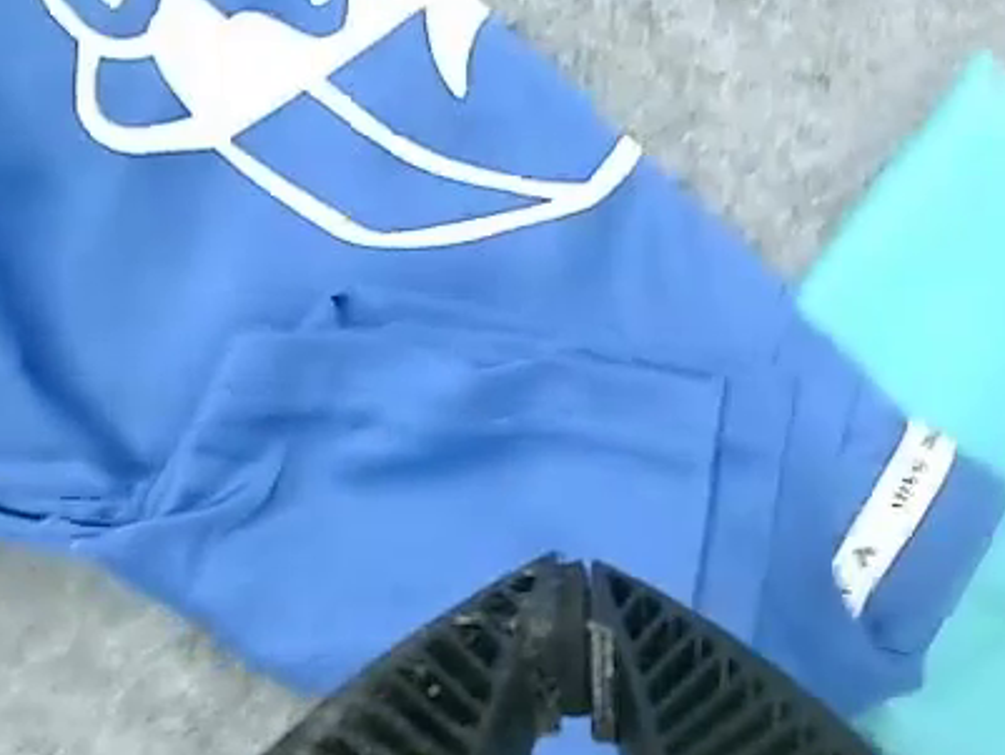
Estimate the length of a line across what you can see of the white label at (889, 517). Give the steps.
Physical span ≈ 4.0 cm
Endpoints: (844, 601), (937, 431)
Apparent span = √((937 - 844)² + (601 - 431)²) = 194 px
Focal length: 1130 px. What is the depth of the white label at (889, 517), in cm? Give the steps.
Depth = focal length × physical span / apparent span = 1130 × 4.0 / 194 = 23.3 cm
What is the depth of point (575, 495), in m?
0.234
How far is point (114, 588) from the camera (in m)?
0.232
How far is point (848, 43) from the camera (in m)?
0.266
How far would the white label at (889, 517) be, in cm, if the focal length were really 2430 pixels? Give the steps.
Depth = focal length × physical span / apparent span = 2430 × 4.0 / 194 = 50.1 cm
